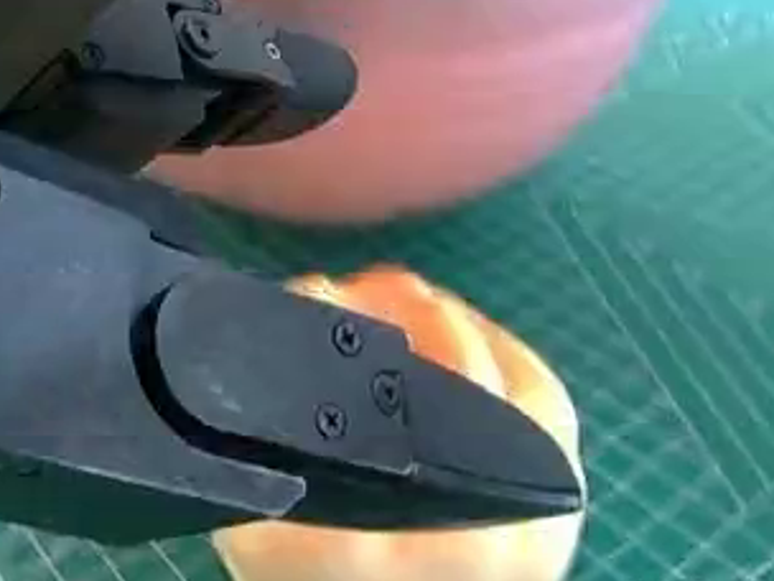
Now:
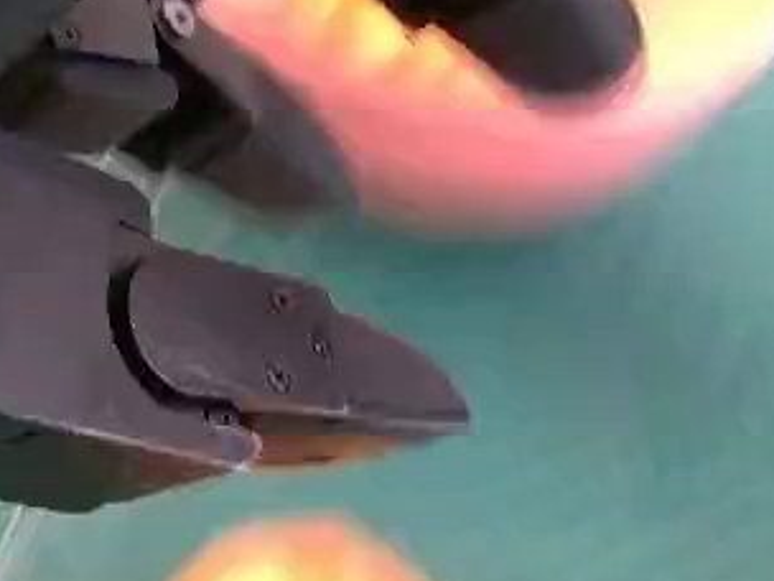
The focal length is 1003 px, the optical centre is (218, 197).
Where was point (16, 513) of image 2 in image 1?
out of view
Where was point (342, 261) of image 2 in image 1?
hidden
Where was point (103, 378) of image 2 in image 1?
on the gripper
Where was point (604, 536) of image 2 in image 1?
out of view
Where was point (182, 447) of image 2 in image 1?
on the gripper
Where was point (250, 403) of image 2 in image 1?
on the gripper
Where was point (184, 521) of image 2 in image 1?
out of view
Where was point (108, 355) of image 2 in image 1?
on the gripper
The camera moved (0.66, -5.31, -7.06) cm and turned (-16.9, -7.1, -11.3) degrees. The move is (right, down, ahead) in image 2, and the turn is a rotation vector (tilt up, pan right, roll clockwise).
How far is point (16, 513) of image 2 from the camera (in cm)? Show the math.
Match in image 1: out of view, so can't triangulate
Depth ≈ 26.3 cm
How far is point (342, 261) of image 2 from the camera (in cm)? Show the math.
Match in image 1: hidden, so can't triangulate
Depth ≈ 32.1 cm
